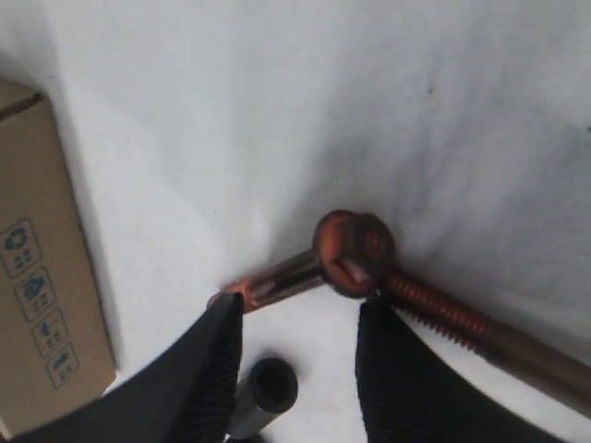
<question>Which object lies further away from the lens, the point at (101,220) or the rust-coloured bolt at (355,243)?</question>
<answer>the point at (101,220)</answer>
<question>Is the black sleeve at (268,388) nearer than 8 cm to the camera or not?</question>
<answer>no</answer>
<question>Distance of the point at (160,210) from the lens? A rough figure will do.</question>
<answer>~14 cm</answer>
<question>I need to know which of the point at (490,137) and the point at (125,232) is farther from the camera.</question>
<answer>the point at (125,232)</answer>
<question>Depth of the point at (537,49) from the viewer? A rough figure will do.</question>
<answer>~7 cm</answer>
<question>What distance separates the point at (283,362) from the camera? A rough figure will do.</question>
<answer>~15 cm</answer>
